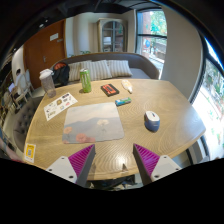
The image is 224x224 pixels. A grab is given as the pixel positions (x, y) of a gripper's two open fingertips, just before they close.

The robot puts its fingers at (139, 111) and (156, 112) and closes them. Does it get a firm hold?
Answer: No

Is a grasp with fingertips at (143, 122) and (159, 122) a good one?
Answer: Yes

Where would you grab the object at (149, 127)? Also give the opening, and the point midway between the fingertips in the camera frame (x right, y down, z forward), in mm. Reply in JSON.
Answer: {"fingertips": [[143, 120], [160, 125]], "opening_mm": 84, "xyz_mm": [178, 51, 362]}

